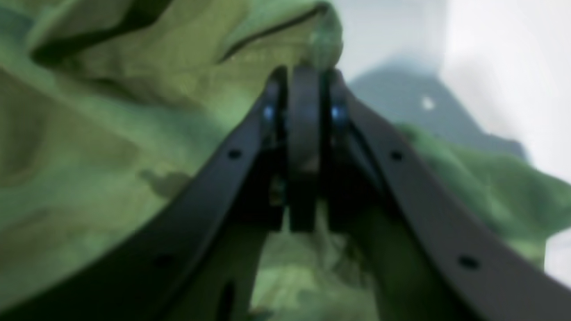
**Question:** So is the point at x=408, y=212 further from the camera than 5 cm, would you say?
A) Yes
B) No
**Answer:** A)

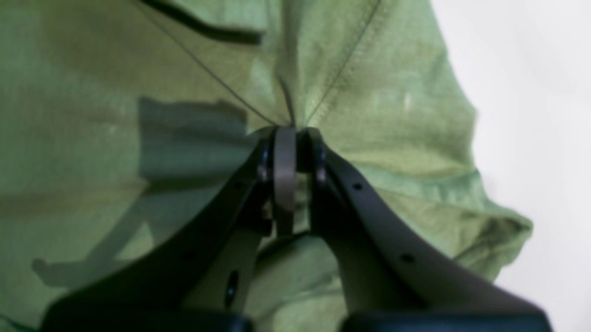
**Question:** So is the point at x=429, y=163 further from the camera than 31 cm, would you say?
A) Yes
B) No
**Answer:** B)

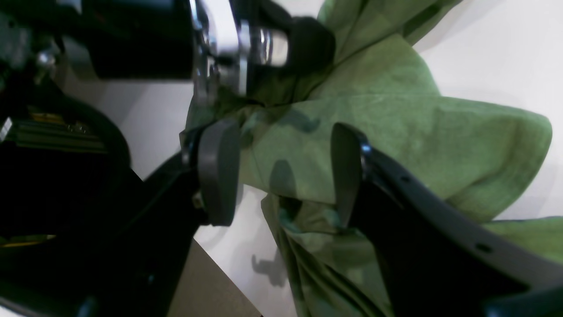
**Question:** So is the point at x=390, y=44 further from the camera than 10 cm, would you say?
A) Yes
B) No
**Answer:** A)

